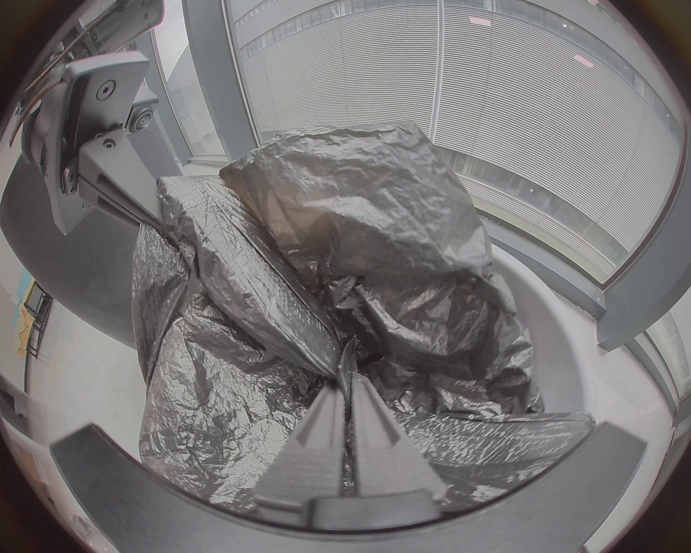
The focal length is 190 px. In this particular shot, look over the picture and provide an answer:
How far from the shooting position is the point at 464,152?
34.4 centimetres

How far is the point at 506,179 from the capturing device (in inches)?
12.39

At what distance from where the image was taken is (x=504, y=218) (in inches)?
14.72

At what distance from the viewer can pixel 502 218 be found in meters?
0.377

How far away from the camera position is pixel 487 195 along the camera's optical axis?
0.372 m

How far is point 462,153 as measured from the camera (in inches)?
13.73

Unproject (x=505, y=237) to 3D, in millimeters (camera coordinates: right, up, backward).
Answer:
(378, 94, -350)

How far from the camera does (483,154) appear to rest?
1.038 ft

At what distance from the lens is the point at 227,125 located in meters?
0.562

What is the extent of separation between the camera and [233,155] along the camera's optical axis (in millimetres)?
663
